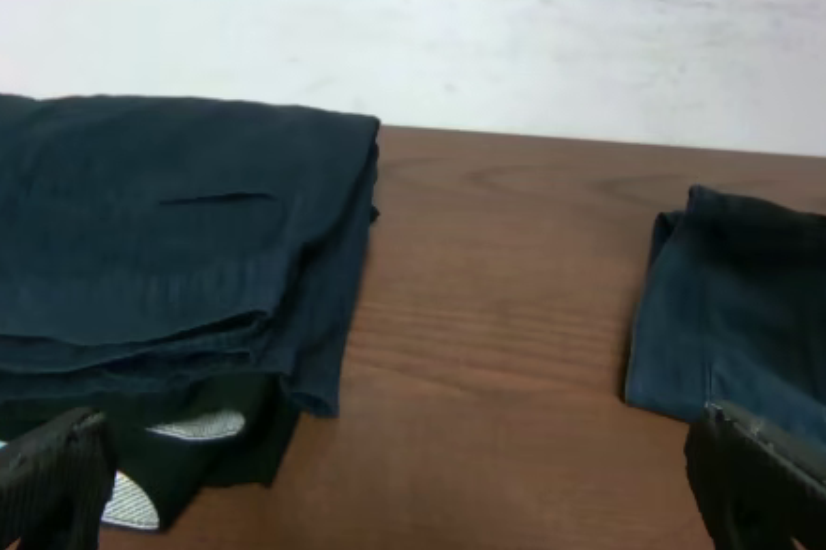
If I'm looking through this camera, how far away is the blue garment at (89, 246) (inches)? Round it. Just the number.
12
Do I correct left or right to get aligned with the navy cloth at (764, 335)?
right
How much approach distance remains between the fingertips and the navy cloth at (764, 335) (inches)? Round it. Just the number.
8
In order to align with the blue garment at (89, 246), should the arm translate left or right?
left
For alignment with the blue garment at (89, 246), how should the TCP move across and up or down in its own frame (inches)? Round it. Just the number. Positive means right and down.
-6, 3
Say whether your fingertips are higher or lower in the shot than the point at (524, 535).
higher
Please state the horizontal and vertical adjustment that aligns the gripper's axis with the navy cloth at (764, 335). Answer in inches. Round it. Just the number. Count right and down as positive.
8, 5
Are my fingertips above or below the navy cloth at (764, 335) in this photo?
below
